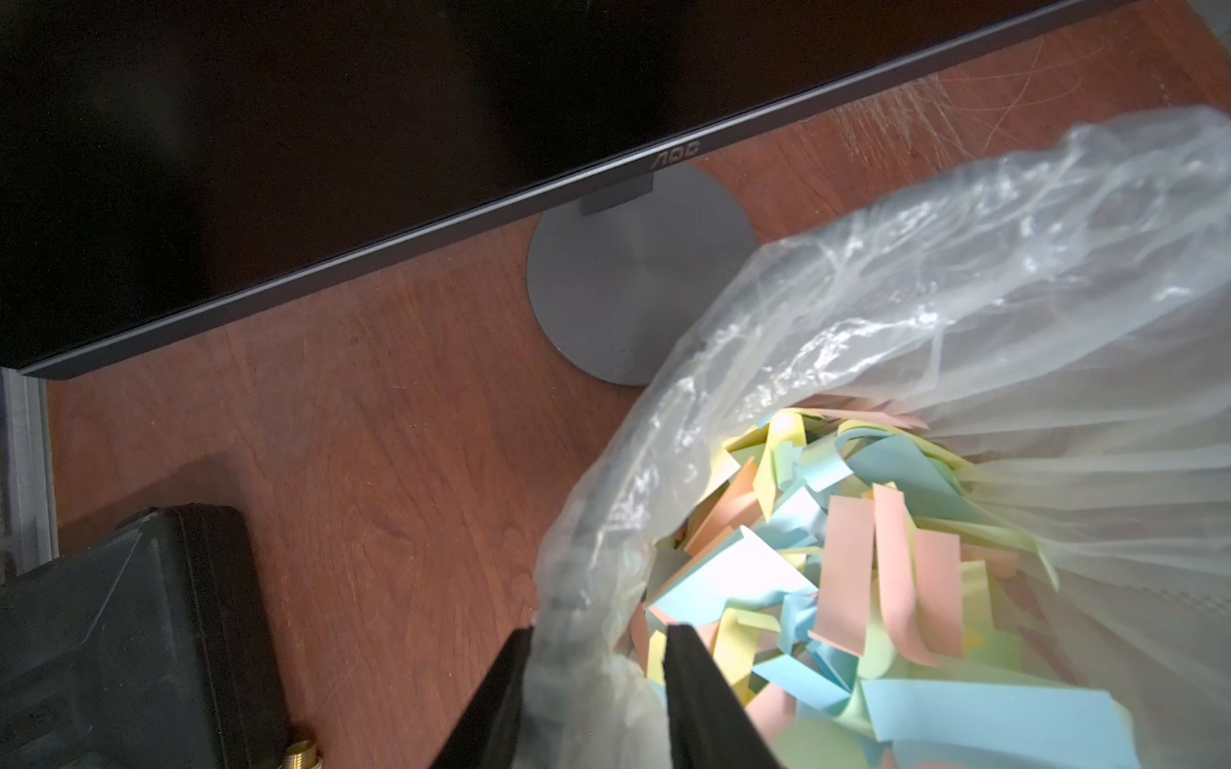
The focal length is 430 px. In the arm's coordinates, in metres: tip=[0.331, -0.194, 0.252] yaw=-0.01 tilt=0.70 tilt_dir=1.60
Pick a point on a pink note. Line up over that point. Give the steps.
Pink note: at (844, 594)
Spot straight below the gripper: (608, 632)
Error right in the image ≈ 0.091 m
Error up in the image ≈ -0.009 m (measured in the arm's xy plane; from this camera angle, the point appears above the landing spot)
Image right, in the arm's axes = (cos(yaw), sin(yaw)) = (cos(-0.01), sin(-0.01)) = (1.000, -0.010)
Image up, in the arm's axes = (-sin(yaw), cos(yaw)) = (0.010, 1.000)
Move = error right × image right + error up × image up = 0.091 × (1.000, -0.010) + (-0.009) × (0.010, 1.000) = (0.091, -0.010) m
Target = tip + move = (0.331, -0.194) + (0.091, -0.010) = (0.422, -0.204) m
Distance to move = √(0.091² + (-0.010)²) = 0.092 m
Lined up to begin with (within 0.02 m)? 0.092 ≥ 0.02, so no
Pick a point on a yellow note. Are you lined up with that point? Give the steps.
Yellow note: at (741, 626)
Spot straight below the gripper: (608, 632)
Error right in the image ≈ 0.052 m
Error up in the image ≈ -0.023 m
Image right, in the arm's axes = (cos(yaw), sin(yaw)) = (cos(-0.01), sin(-0.01)) = (1.000, -0.010)
Image up, in the arm's axes = (-sin(yaw), cos(yaw)) = (0.010, 1.000)
Move = error right × image right + error up × image up = 0.052 × (1.000, -0.010) + (-0.023) × (0.010, 1.000) = (0.052, -0.024) m
Target = tip + move = (0.331, -0.194) + (0.052, -0.024) = (0.383, -0.218) m
Distance to move = √(0.052² + (-0.024)²) = 0.057 m
Lined up (within 0.02 m)? 0.057 ≥ 0.02, so no
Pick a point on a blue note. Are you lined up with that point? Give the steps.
Blue note: at (1062, 727)
Spot straight below the gripper: (608, 632)
Error right in the image ≈ 0.153 m
Error up in the image ≈ -0.046 m
Image right, in the arm's axes = (cos(yaw), sin(yaw)) = (cos(-0.01), sin(-0.01)) = (1.000, -0.010)
Image up, in the arm's axes = (-sin(yaw), cos(yaw)) = (0.010, 1.000)
Move = error right × image right + error up × image up = 0.153 × (1.000, -0.010) + (-0.046) × (0.010, 1.000) = (0.153, -0.048) m
Target = tip + move = (0.331, -0.194) + (0.153, -0.048) = (0.484, -0.242) m
Distance to move = √(0.153² + (-0.048)²) = 0.160 m
Lined up (within 0.02 m)? 0.160 ≥ 0.02, so no
